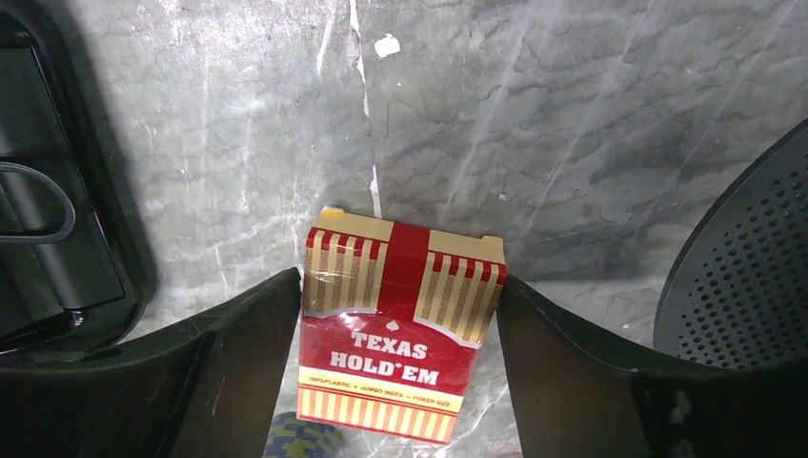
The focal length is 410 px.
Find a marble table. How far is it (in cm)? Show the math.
Position in the image: (534, 124)
Edges: (112, 172), (739, 172)
Apparent span = 739 − 112 = 627 px
True span ≈ 21.2 cm
Distance = focal length × true span / apparent span = 410 × 21.2 / 627 = 13.9 cm
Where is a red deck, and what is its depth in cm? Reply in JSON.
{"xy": [395, 325], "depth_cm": 14.3}
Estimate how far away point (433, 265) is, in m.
0.130
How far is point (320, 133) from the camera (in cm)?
13.5
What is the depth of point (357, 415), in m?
0.168
